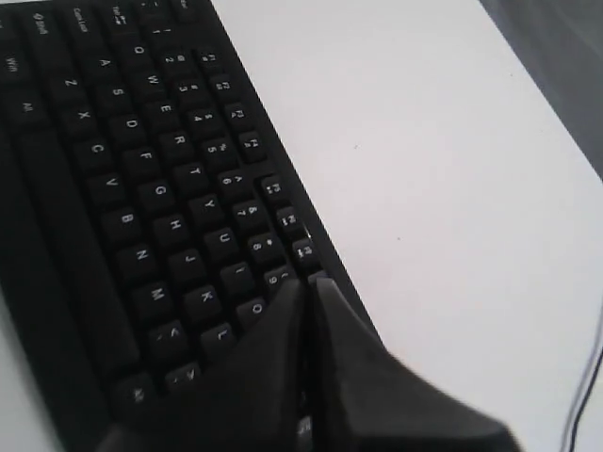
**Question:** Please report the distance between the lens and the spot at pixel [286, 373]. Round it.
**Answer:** roughly 3 in

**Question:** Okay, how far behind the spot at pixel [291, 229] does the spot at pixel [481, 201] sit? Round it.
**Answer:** roughly 4 in

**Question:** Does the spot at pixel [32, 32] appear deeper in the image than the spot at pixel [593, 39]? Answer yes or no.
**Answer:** no

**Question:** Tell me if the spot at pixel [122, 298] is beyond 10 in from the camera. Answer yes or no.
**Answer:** no

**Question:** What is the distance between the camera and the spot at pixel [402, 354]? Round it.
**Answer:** roughly 10 in

